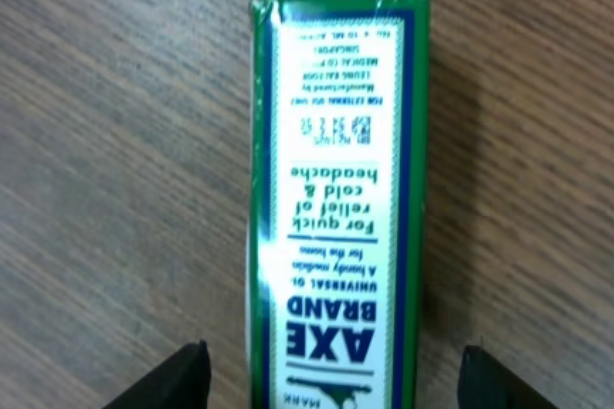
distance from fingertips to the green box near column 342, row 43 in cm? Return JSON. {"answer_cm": 6.3}
